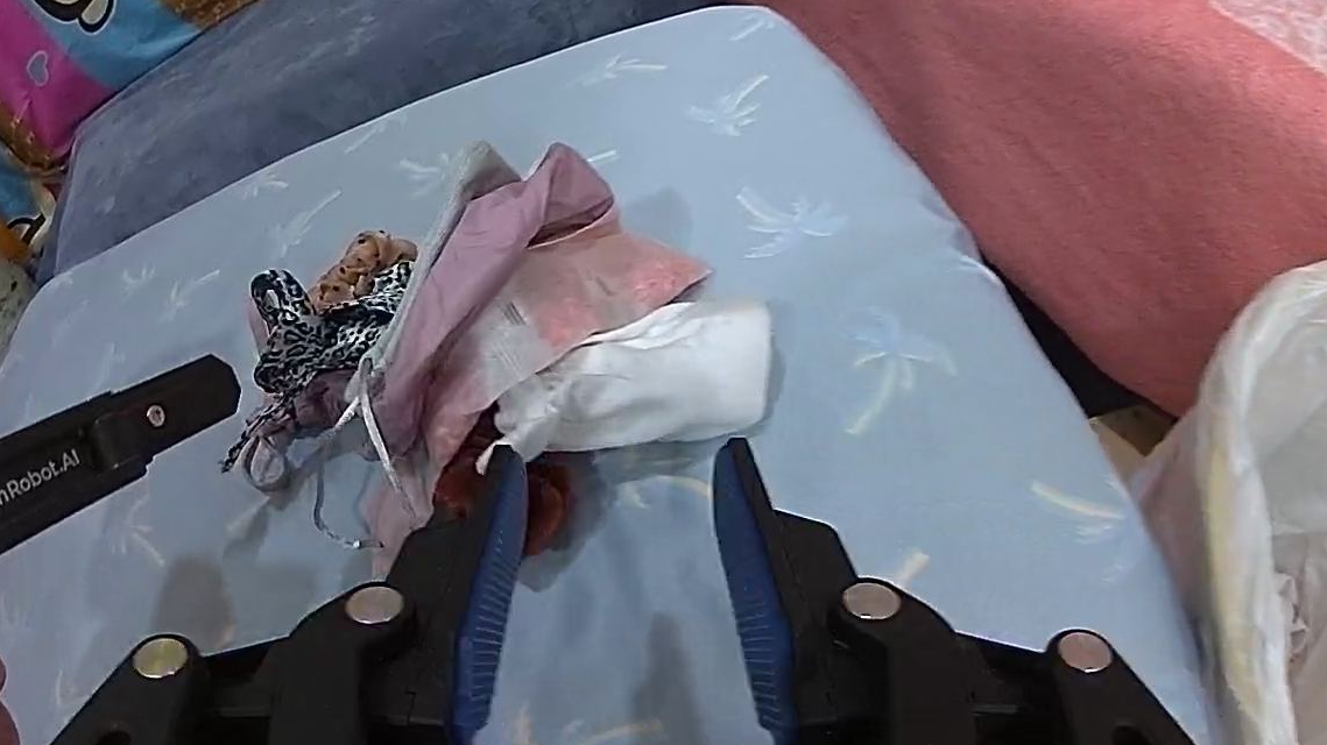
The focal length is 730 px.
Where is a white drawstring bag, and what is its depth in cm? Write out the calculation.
Location: (673, 375)
Endpoints: (500, 397), (770, 359)
Apparent size = sqrt((770 - 500)^2 + (397 - 359)^2) = 273 px
Physical size: about 8.4 cm
Distance from the camera = focal length * physical size / apparent size = 730 * 8.4 / 273 = 22.5 cm
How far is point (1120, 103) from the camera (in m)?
0.30
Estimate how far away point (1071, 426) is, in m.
0.20
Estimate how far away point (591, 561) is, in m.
0.22
